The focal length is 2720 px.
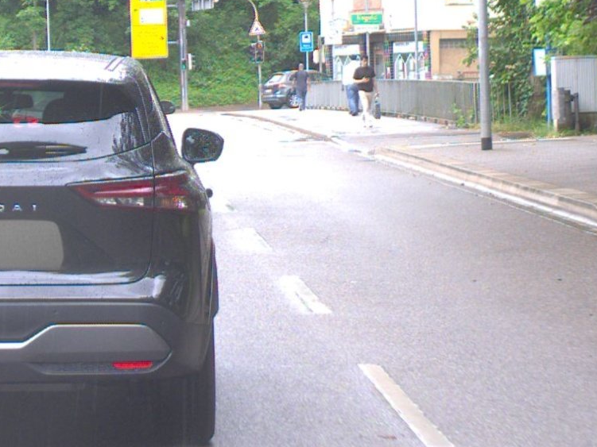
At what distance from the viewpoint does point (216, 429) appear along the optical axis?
10118 mm

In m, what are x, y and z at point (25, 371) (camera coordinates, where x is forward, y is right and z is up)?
(9.89, -0.99, -0.54)

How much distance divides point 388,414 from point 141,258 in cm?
244

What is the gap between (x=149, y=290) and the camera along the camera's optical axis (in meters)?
9.96

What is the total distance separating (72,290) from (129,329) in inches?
10.0

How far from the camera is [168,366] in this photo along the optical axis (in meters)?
10.0

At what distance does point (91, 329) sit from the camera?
9955 millimetres

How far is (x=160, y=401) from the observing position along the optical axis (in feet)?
33.5

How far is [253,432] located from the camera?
11624 mm

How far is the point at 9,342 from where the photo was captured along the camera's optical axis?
998 centimetres

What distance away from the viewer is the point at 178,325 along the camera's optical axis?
32.8 ft

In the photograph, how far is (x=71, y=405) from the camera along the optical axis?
33.2ft

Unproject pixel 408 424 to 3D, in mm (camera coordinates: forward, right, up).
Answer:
(12065, 483, -877)

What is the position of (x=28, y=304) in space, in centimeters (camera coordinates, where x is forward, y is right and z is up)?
(1000, -99, -30)
